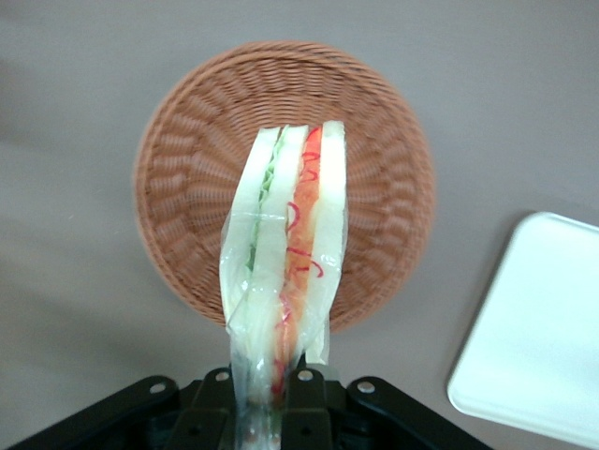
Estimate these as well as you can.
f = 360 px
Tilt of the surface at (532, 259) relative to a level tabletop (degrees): 1
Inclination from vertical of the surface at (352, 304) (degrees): 33
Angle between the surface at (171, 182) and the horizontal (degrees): 57
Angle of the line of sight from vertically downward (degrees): 11
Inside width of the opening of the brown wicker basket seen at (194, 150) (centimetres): 27.0
